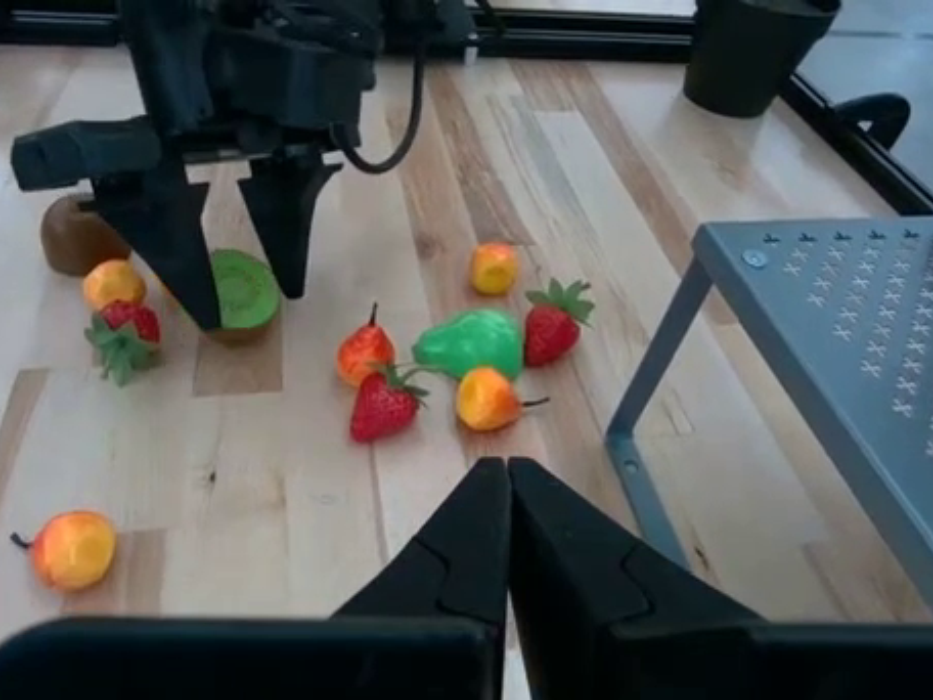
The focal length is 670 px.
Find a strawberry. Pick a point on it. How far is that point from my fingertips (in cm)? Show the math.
Where the fingertips would meet: at (509, 485), depth ≈ 10.9 cm
Strawberry: at (559, 314), depth ≈ 37.4 cm
Ahead = object depth - fingertip depth = 37.4 - 10.9 = 26.5 cm
Right of the fingertips ≈ 5.4 cm
Down from the fingertips ≈ -5.1 cm
Straight-line distance = sqrt(ahead^2 + right^2 + down^2) = sqrt(26.5^2 + 5.4^2 + (-5.1)^2) = 27.5 cm
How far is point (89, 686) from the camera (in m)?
0.04
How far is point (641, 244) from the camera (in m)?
0.47
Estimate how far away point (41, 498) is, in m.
0.30
